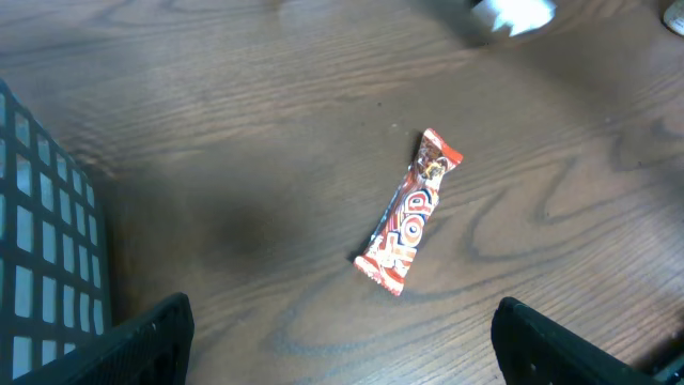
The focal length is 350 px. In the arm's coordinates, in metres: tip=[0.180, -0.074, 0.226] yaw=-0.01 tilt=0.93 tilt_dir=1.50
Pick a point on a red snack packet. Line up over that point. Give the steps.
Red snack packet: pixel (386, 260)
Spot straight below the gripper: (319, 351)
Offset right in the picture ≈ 0.061 m
Offset up in the picture ≈ 0.084 m
Picture right, in the arm's axes = (cos(yaw), sin(yaw)) = (cos(-0.01), sin(-0.01)) = (1.000, -0.010)
Picture up, in the arm's axes = (-sin(yaw), cos(yaw)) = (0.010, 1.000)
Move = offset right × picture right + offset up × picture up = 0.061 × (1.000, -0.010) + 0.084 × (0.010, 1.000) = (0.062, 0.083) m
New position = tip + move = (0.180, -0.074) + (0.062, 0.083) = (0.242, 0.009) m
Distance to move = √(0.062² + 0.083²) = 0.104 m
Lined up already (within 0.02 m)? 0.104 ≥ 0.02, so no
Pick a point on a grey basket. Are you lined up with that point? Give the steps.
Grey basket: pixel (56, 308)
Spot straight below the gripper: (319, 351)
Offset right in the picture ≈ -0.157 m
Offset up in the picture ≈ 0.016 m
Picture right, in the arm's axes = (cos(yaw), sin(yaw)) = (cos(-0.01), sin(-0.01)) = (1.000, -0.010)
Picture up, in the arm's axes = (-sin(yaw), cos(yaw)) = (0.010, 1.000)
Move = offset right × picture right + offset up × picture up = -0.157 × (1.000, -0.010) + 0.016 × (0.010, 1.000) = (-0.157, 0.018) m
New position = tip + move = (0.180, -0.074) + (-0.157, 0.018) = (0.023, -0.056) m
Distance to move = √((-0.157)² + 0.018²) = 0.158 m
Lined up (within 0.02 m)? 0.158 ≥ 0.02, so no
